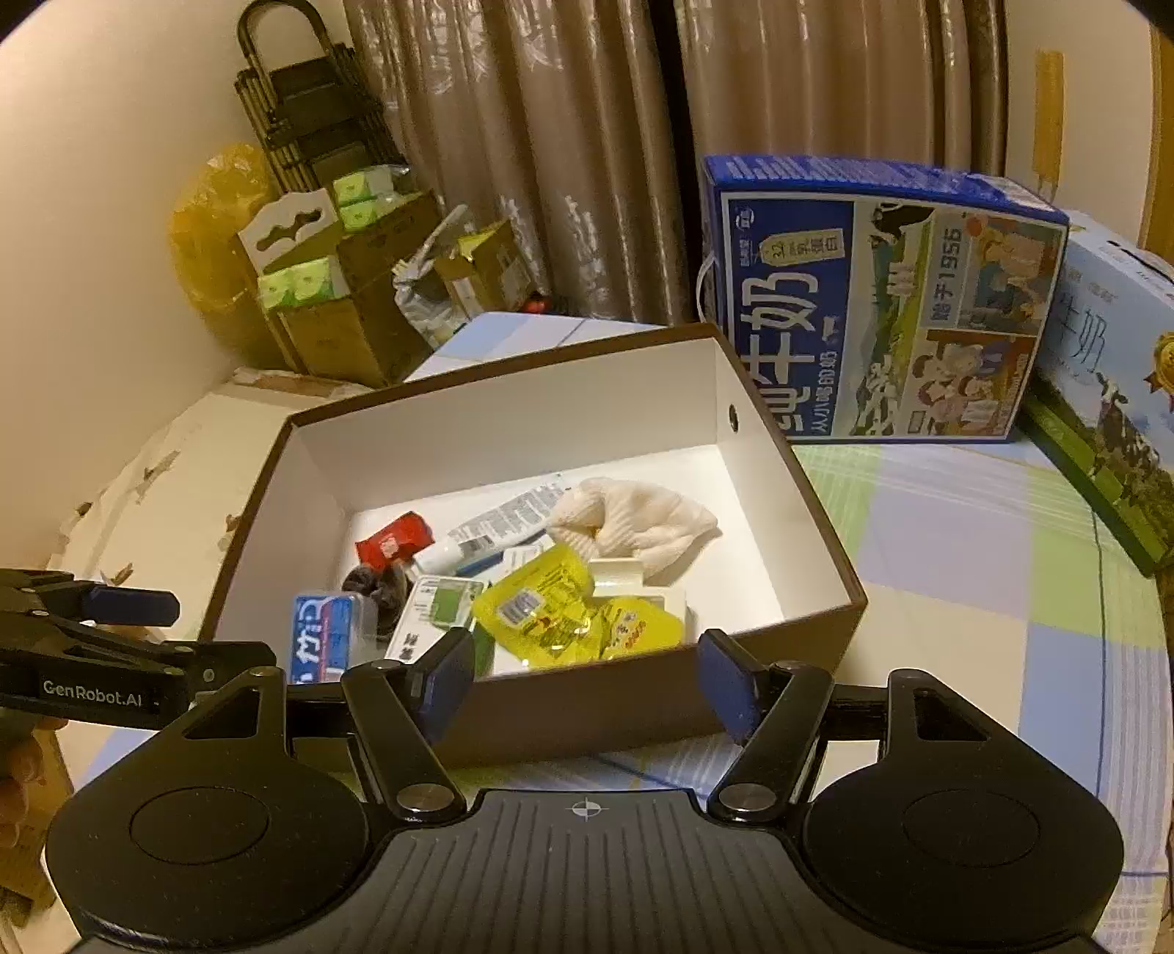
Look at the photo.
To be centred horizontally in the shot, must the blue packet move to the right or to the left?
Right.

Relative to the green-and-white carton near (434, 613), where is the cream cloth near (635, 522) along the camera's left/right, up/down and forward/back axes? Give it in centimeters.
13.1 centimeters to the right, 6.0 centimeters up, 0.5 centimeters forward.

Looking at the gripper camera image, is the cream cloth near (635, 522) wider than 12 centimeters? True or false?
False.

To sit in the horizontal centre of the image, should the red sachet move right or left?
Right.

